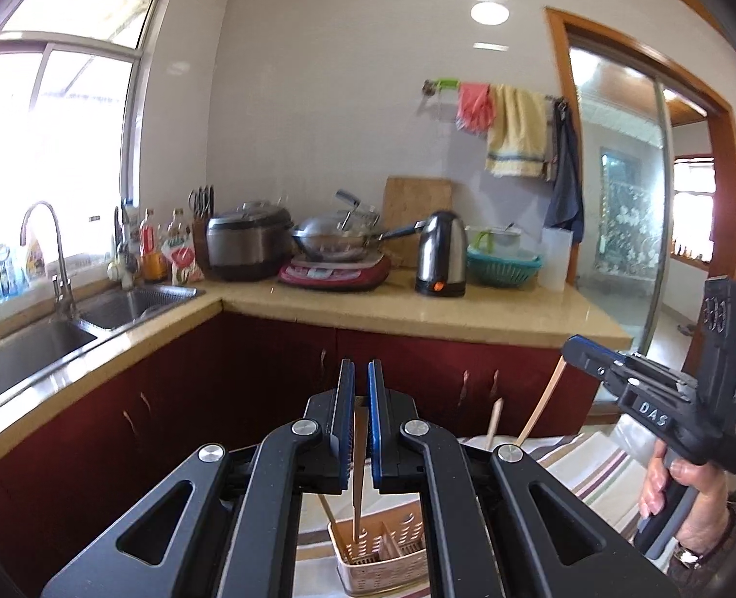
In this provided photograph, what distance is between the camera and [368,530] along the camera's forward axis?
26.0 cm

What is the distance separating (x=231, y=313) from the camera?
31.01 inches

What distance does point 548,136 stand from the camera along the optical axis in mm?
877

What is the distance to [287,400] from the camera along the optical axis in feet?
2.75

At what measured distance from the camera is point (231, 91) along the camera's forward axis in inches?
44.96

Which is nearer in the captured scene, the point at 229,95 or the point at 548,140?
the point at 548,140

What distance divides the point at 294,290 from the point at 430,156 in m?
0.73

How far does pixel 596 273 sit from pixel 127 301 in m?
1.95

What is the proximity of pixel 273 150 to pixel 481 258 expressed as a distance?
100.7 cm

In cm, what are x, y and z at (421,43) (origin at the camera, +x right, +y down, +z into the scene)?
(23.0, -106.5, 89.3)

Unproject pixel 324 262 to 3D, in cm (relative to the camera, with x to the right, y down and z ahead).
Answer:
(-13.0, -10.9, 89.0)

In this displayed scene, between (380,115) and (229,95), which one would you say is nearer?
(380,115)

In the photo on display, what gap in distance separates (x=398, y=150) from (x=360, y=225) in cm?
45.9

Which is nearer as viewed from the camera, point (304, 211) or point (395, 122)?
point (395, 122)

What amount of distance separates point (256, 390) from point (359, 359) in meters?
0.38

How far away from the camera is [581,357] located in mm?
168

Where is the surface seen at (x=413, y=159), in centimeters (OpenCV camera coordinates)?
(18.1, -54.3, 107.4)

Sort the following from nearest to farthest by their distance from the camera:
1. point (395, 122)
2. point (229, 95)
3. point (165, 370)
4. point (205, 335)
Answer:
1. point (165, 370)
2. point (205, 335)
3. point (395, 122)
4. point (229, 95)

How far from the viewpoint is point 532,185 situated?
984 millimetres

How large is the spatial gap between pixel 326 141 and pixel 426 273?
758mm

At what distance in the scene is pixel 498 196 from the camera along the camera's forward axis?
103.6 cm

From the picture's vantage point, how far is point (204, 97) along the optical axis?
1133mm

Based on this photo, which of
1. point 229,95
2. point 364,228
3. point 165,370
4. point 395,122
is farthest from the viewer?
point 229,95
